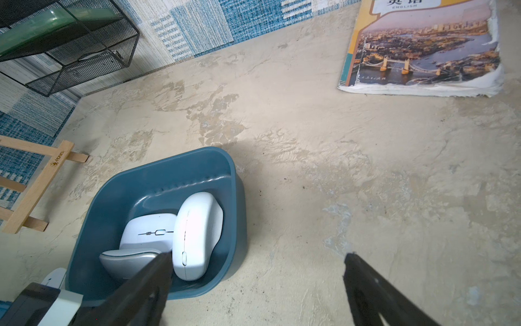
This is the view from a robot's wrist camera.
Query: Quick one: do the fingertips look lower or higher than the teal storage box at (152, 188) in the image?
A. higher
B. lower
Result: B.
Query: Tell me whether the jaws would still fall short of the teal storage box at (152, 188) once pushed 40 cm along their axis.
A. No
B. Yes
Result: A.
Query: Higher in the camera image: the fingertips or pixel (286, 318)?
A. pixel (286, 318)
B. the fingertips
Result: B.
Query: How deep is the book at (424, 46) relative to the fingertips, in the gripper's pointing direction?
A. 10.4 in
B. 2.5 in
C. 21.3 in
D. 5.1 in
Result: A.
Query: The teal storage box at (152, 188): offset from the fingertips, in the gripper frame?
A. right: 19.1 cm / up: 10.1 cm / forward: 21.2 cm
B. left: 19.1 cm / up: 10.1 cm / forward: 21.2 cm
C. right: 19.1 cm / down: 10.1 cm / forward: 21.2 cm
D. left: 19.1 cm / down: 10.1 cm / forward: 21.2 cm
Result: D.
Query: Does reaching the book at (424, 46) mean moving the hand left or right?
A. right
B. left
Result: A.
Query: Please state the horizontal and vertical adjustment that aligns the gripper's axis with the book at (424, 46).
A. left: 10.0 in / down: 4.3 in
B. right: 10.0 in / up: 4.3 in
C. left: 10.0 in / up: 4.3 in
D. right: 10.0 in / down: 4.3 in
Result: B.
